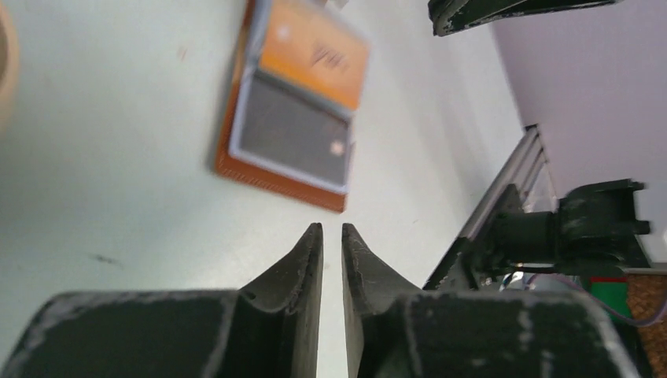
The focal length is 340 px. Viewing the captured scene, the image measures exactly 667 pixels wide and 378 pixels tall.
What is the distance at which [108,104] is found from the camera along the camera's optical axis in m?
0.161

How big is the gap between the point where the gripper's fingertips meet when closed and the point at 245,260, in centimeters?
7.5

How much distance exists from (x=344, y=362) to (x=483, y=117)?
37.9 centimetres

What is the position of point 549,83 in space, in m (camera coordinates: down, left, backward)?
(-0.188, -0.379, -0.593)

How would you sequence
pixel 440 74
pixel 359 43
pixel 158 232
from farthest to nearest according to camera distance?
pixel 440 74, pixel 359 43, pixel 158 232

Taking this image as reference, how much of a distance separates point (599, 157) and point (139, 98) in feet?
2.358

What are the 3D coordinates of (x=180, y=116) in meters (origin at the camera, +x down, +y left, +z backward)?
(-0.041, 0.085, -0.184)

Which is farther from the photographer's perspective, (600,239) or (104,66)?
(600,239)

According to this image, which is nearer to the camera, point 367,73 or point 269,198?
point 269,198

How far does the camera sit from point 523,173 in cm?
54.8

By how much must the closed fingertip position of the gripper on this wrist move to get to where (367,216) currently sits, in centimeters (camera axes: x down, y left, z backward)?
(0.4, -2.8, -12.8)

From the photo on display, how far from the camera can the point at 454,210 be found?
1.240 feet

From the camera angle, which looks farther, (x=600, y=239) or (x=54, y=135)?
(x=600, y=239)

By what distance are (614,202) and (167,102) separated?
40.8cm

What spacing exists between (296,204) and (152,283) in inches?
3.87

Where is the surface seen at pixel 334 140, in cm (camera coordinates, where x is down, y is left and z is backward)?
(-3.6, 0.0, -24.7)

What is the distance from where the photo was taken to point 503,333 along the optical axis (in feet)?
0.103

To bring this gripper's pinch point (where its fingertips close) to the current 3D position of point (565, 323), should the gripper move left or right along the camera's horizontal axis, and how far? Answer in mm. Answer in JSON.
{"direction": "right", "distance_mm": 23}

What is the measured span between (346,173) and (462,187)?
0.207m

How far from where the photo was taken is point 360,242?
0.118 m

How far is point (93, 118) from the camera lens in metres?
0.156

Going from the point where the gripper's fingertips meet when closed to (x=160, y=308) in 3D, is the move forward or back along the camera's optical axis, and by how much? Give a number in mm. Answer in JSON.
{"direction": "back", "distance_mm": 116}

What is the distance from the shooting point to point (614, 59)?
0.526 meters

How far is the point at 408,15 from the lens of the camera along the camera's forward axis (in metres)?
0.369

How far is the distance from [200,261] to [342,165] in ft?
0.388

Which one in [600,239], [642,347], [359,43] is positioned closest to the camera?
[359,43]

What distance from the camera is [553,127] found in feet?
2.046
